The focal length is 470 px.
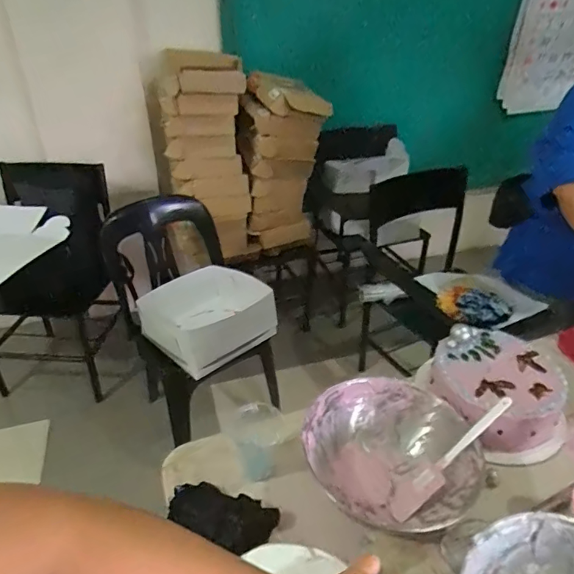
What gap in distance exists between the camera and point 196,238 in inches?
64.80

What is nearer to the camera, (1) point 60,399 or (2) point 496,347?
(2) point 496,347

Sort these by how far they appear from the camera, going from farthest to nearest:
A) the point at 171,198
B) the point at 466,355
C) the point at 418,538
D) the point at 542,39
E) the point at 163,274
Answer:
the point at 542,39 → the point at 163,274 → the point at 171,198 → the point at 466,355 → the point at 418,538

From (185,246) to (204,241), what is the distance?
0.069m

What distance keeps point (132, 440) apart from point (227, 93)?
4.294 ft

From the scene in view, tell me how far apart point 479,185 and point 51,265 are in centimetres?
216.7

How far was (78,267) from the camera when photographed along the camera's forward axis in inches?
64.56

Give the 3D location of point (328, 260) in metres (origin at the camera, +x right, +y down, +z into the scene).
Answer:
(0.191, -0.123, 2.162)

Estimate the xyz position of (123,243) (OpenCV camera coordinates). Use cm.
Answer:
(-56.3, -15.0, 158.9)

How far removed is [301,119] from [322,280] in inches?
33.24

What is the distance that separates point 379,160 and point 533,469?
154.5cm

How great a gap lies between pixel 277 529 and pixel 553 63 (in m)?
2.452

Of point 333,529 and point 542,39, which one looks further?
point 542,39

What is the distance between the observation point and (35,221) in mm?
1540

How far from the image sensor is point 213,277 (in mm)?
1538

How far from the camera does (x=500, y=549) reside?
565mm

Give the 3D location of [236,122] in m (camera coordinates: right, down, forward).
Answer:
(-0.173, -0.561, 1.577)

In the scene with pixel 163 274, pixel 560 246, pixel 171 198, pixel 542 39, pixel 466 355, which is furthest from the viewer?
pixel 542 39

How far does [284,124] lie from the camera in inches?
61.59

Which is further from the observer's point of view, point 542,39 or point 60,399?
point 542,39

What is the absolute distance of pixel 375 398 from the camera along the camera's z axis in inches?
29.63

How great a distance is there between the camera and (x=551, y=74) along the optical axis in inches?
88.02

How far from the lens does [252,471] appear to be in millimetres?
689
